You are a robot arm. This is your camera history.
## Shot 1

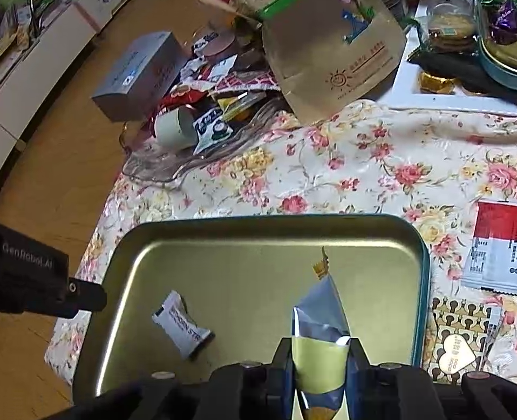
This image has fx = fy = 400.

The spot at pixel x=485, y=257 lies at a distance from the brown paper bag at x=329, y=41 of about 246 millimetres.
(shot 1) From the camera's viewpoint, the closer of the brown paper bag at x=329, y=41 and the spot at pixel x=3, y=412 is the brown paper bag at x=329, y=41.
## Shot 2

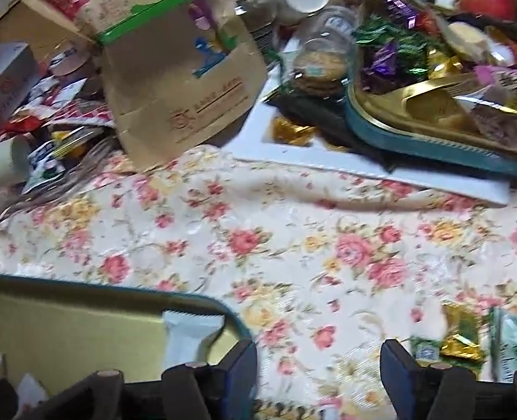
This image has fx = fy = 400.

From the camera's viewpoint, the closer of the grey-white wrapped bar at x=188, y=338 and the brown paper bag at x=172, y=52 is the grey-white wrapped bar.
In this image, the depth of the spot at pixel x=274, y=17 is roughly 392 millimetres.
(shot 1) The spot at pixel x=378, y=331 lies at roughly 270 millimetres from the camera.
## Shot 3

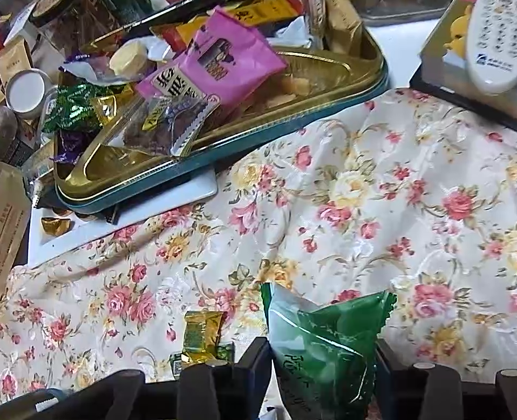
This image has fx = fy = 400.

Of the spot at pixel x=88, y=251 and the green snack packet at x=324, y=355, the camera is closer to the green snack packet at x=324, y=355.
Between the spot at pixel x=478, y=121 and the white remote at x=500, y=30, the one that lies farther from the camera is the spot at pixel x=478, y=121.
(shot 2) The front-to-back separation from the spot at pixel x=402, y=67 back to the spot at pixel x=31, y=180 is 68 millimetres.
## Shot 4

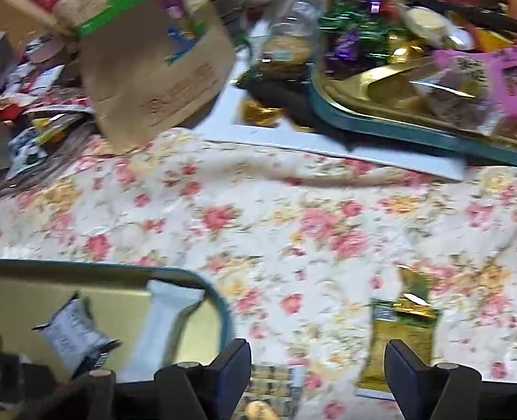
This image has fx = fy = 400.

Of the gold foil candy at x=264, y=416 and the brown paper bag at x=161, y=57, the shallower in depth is the gold foil candy.
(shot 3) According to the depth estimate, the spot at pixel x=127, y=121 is 306 millimetres from the camera.
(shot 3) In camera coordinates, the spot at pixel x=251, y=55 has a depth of 306 millimetres.
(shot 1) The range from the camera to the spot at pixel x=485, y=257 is 256 millimetres.
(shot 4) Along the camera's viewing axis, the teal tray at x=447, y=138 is 295 millimetres out.
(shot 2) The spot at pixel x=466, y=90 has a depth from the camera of 261 millimetres.
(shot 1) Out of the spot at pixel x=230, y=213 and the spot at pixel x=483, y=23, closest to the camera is the spot at pixel x=483, y=23.
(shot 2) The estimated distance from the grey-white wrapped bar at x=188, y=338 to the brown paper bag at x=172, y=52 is 228 millimetres.
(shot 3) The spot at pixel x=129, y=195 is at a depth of 322 millimetres.
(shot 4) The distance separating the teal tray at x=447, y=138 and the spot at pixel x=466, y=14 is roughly 158 millimetres.
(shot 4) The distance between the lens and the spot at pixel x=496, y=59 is 286 millimetres.
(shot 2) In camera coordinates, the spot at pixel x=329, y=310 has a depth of 261 millimetres.
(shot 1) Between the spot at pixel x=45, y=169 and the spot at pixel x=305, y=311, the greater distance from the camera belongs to the spot at pixel x=45, y=169.
